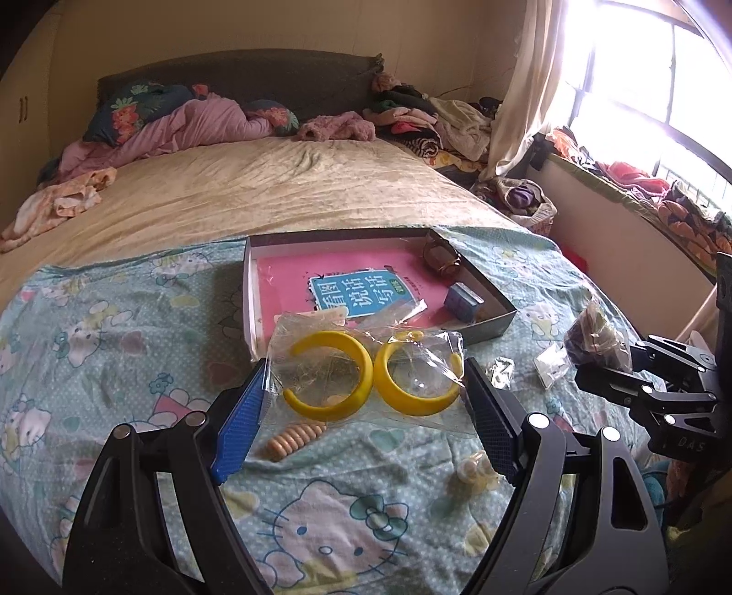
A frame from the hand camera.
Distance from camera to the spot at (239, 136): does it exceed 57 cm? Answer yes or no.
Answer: yes
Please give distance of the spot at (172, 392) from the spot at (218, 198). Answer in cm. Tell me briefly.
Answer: Estimated: 49.1 cm.
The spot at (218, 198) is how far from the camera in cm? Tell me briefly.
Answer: The depth is 55.4 cm.
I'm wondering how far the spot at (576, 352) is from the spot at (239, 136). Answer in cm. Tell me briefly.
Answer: Roughly 148.3 cm.
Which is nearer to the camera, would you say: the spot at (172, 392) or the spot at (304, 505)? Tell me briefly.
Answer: The spot at (304, 505), it seems.
